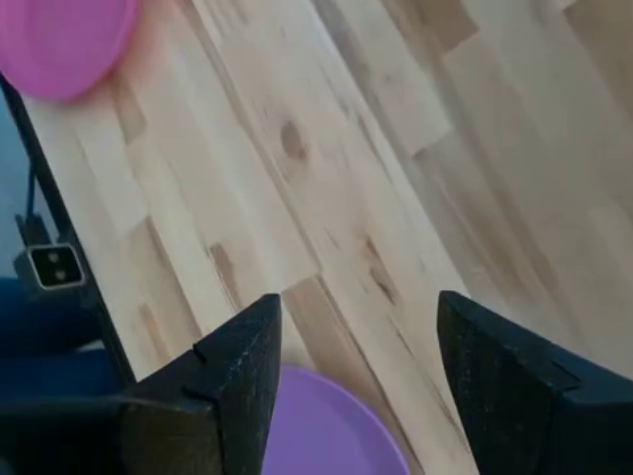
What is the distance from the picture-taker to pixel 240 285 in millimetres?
365

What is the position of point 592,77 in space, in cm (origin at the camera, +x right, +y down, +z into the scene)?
(17.1, -9.9, 26.2)

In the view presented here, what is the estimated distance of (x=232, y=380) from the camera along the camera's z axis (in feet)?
0.21

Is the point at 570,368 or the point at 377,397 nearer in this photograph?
the point at 570,368

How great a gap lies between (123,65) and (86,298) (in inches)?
9.01

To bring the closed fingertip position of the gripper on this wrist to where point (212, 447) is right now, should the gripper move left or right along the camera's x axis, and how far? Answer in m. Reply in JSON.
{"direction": "left", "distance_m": 0.025}

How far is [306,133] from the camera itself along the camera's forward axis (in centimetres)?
33.6

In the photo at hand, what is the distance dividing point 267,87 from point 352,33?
7.9 centimetres

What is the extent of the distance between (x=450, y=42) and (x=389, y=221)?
13.0cm

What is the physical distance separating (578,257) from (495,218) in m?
0.06

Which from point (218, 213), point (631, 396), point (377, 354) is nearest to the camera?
point (631, 396)

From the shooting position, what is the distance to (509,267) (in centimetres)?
28.5

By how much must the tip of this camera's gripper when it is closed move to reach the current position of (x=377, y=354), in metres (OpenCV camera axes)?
(0.035, 0.069, 0.213)

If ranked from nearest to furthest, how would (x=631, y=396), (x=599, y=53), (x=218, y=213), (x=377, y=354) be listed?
(x=631, y=396) < (x=599, y=53) < (x=377, y=354) < (x=218, y=213)

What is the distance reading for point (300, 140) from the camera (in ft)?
1.11

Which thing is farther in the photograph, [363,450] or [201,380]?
[363,450]

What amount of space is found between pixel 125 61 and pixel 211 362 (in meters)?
0.42

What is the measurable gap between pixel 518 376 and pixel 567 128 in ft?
0.83

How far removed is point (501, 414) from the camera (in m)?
0.07

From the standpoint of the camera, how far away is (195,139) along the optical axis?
1.232 ft

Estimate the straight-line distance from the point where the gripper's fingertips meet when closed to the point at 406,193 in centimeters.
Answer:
21.3

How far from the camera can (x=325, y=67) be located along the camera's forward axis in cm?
32.8

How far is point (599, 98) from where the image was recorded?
26.1cm

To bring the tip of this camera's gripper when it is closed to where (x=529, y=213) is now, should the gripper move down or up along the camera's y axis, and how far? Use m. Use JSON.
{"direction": "up", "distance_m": 0.035}

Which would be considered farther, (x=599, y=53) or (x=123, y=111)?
(x=123, y=111)

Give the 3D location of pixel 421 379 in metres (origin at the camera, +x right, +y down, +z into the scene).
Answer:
(0.076, 0.103, 0.310)

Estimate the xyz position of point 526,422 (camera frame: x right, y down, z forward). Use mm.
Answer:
(34, 30, 68)
